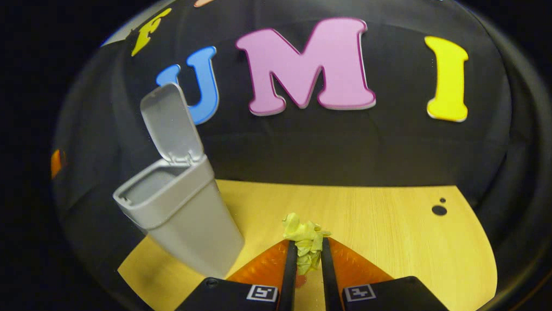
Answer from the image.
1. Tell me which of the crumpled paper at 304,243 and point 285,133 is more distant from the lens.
point 285,133
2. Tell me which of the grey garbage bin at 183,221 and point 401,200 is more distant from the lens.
point 401,200
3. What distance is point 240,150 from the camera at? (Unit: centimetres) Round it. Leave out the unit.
64
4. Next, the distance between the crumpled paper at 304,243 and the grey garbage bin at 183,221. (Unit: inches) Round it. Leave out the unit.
9
